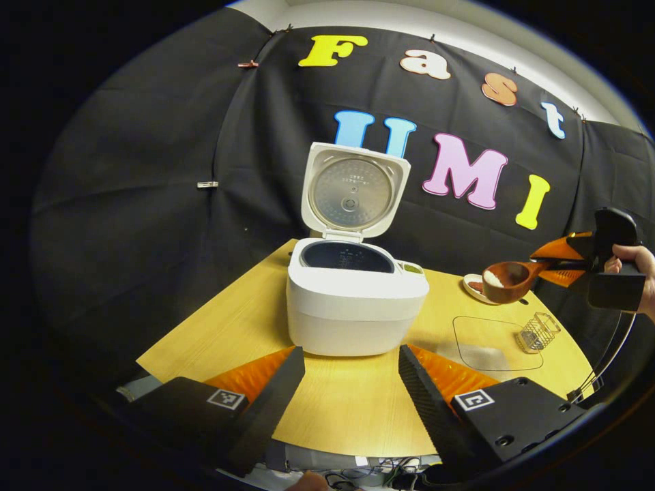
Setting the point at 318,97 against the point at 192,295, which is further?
the point at 192,295

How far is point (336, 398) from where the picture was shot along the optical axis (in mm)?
253

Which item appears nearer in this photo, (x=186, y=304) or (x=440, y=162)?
(x=440, y=162)

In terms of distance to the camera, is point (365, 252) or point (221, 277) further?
point (221, 277)

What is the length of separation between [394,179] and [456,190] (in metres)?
0.467

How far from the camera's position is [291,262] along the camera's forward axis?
1.366 ft

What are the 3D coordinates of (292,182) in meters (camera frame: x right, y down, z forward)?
(-0.149, -0.295, 0.862)

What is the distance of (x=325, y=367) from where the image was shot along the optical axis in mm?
320

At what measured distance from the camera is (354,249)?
0.542 meters

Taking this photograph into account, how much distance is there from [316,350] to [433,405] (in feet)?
0.957

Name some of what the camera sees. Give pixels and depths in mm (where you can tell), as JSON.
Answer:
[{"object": "clear shallow tray", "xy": [491, 344]}, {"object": "wire chopstick holder", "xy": [536, 331]}, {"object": "wooden spoon", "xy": [508, 279]}, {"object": "white rice cooker", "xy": [355, 307], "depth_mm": 285}]

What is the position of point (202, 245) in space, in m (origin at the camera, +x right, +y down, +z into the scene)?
(-0.581, -0.001, 0.898)

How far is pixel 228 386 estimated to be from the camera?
0.085 m

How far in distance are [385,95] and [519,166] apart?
679 millimetres

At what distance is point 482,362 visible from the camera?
0.318 meters

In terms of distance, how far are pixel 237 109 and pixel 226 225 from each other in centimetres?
62.0

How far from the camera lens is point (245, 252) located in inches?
38.72

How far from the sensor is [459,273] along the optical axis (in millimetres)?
841
